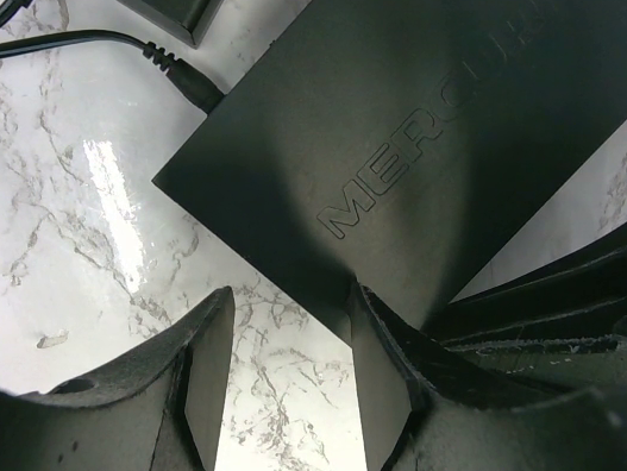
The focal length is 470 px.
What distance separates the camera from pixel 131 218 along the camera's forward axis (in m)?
0.157

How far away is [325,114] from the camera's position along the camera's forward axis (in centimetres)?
13.7

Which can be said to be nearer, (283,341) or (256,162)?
(256,162)

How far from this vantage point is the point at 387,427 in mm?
93

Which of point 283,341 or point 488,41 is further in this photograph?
point 283,341

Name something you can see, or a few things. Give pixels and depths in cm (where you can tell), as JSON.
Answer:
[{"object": "thin black cord", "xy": [187, 79]}, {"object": "switch", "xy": [444, 110], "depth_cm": 14.3}]

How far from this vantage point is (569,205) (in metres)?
0.190

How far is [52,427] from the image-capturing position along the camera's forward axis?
0.043 m

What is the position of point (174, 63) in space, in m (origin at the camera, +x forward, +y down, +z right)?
(0.133, -0.050, -0.040)

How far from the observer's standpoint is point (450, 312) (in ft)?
0.541

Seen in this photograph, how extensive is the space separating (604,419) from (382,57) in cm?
12.0

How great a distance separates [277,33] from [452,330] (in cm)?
11.4

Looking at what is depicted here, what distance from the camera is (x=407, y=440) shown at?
0.257 feet

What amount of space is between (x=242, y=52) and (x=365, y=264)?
0.261ft

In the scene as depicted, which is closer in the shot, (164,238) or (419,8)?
(419,8)

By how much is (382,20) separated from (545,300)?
0.313 feet

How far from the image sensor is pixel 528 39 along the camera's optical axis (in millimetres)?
143

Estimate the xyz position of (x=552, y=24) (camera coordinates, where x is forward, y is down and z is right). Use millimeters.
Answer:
(144, -64, 72)
